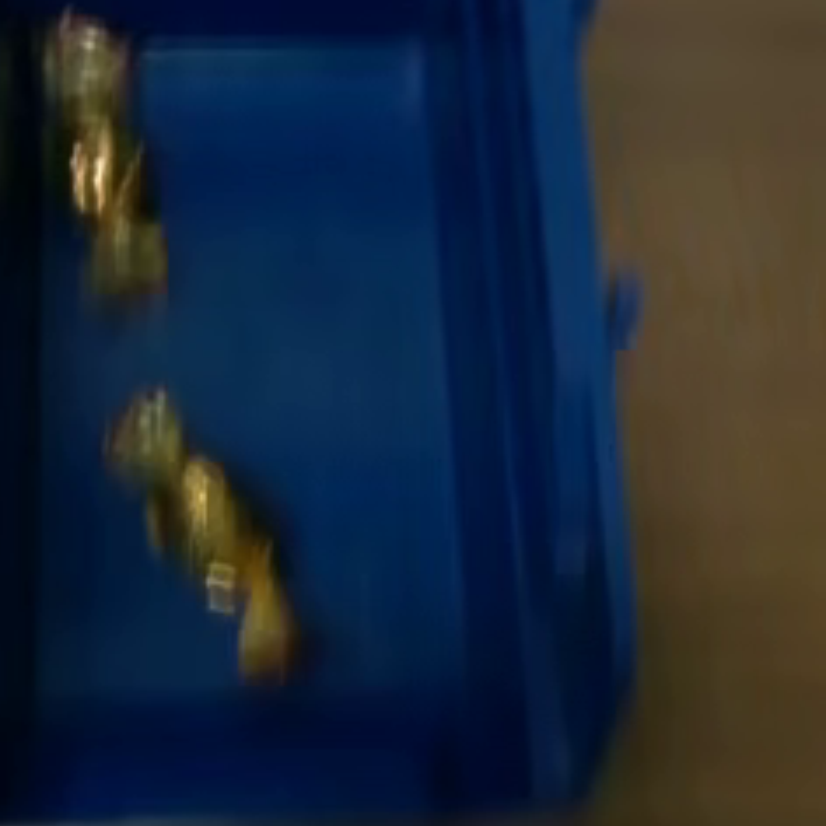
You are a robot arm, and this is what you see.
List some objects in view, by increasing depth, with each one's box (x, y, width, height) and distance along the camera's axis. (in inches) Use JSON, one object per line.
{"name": "gold wrapped candy", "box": [105, 388, 193, 294], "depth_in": 8.4}
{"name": "gold wrapped candy", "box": [42, 10, 126, 288], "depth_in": 8.9}

